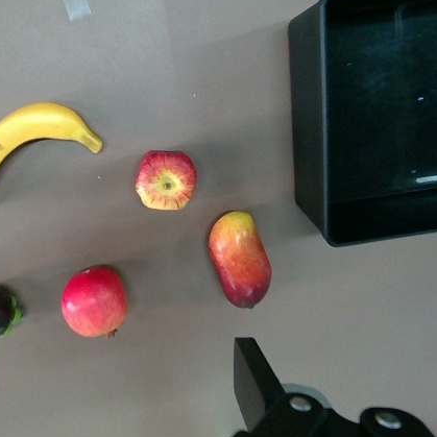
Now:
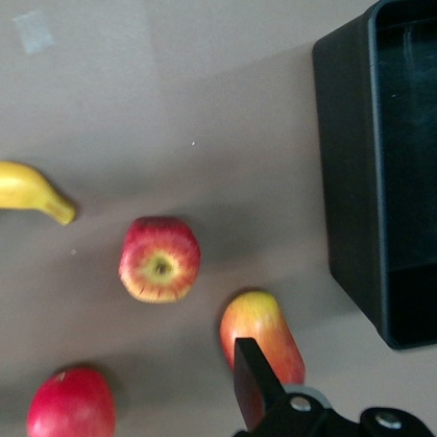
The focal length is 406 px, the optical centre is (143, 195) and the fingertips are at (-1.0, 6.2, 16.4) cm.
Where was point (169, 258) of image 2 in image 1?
[173, 177]
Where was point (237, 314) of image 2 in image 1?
[222, 227]
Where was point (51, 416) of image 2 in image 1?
[80, 296]
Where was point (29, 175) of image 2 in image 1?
[69, 114]
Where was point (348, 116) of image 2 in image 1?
[309, 76]
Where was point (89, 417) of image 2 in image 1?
[108, 298]
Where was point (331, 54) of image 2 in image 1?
[298, 31]
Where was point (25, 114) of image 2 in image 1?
[67, 67]
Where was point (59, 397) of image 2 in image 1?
[86, 283]
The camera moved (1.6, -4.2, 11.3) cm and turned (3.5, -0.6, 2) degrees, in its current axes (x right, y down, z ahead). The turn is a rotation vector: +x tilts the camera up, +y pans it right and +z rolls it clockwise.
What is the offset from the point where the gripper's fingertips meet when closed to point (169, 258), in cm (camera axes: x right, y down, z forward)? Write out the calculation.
In image 1: (173, 177)
Lens distortion: small
Without the rotation = (173, 177) rotated by (-3.5, 0.6, -2) degrees = (177, 201)
Parallax in y = 201 − 258 = -57 px
Pixels from centre = 201 − 195 = 6 px
Depth = (focal length × move down − pixels from centre × move ahead) ÷ parallax = (406 × (-4.2) − 6 × 11.3) ÷ (-57) = (-1705.2 − 67.8) ÷ (-57) = -1773 ÷ (-57) = 31.1 cm
Right of the camera = (x − centre x) × depth ÷ focal length = (169 − 143) × 31.1 ÷ 406 = 2.0 cm
Down from the camera = (y − centre y) × depth ÷ focal length = (258 − 195) × 31.1 ÷ 406 = 4.8 cm
Offset = (right, down, depth) − fingertips = (2.0, 4.8, 31.1) − (-1.0, 6.2, 16.4) = (3.0, -1.4, 14.7) cm
If I closed now, would that point be between the fingertips? no
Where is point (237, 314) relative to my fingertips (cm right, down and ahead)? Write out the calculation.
In image 1: (222, 227)
Lens distortion: small
Without the rotation = (222, 227) rotated by (-3.5, 0.6, -2) degrees = (228, 249)
Parallax in y = 249 − 314 = -65 px
Pixels from centre = 249 − 195 = 54 px
Depth = (focal length × move down − pixels from centre × move ahead) ÷ parallax = (406 × (-4.2) − 54 × 11.3) ÷ (-65) = (-1705.2 − 610.2) ÷ (-65) = -2315.4 ÷ (-65) = 35.6 cm
Right of the camera = (x − centre x) × depth ÷ focal length = (237 − 143) × 35.6 ÷ 406 = 8.2 cm
Down from the camera = (y − centre y) × depth ÷ focal length = (314 − 195) × 35.6 ÷ 406 = 10.4 cm
Offset = (right, down, depth) − fingertips = (8.2, 10.4, 35.6) − (-1.0, 6.2, 16.4) = (9.2, 4.2, 19.2) cm
If I closed now, would that point be between the fingertips? no
